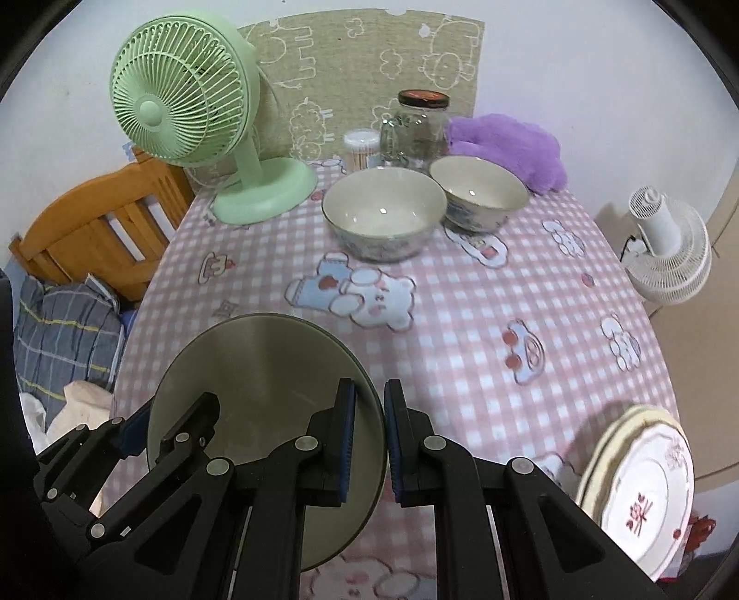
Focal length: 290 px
- Figure out the depth difference between the toothpick box located at (360, 147) and the closer green desk fan located at (194, 115)
Use mm.
- Just about 161 mm.
- I need to know if the purple plush located at (508, 147) is closer than 600 mm to the camera. (yes/no)
- yes
- Which sits in front relative to the camera, the surface at (251, 363) or the surface at (440, 240)?
- The surface at (251, 363) is nearer the lens.
- I need the actual distance from the green desk fan located at (194, 115) to the purple plush located at (508, 147), not the on-screen one. Use mm.
- Somewhere around 428 mm.
- Report the depth value at the surface at (489, 414). Use mm.
- Approximately 219 mm.
- Quick one: the surface at (275, 88) nearer the lens than the surface at (154, 174)? (yes/no)
- yes
